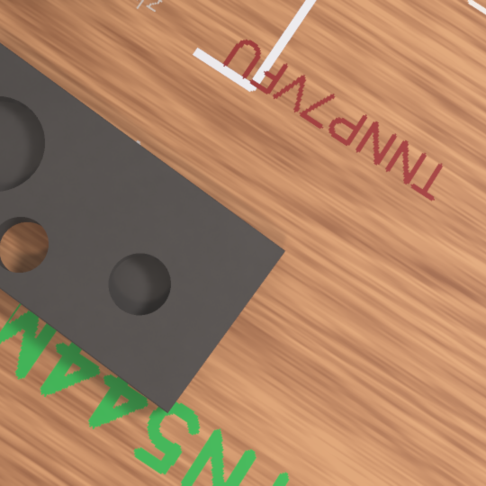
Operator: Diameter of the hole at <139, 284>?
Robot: 2.5 cm
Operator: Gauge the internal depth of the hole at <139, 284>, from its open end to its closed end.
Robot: 0.9 cm
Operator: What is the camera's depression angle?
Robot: 81°
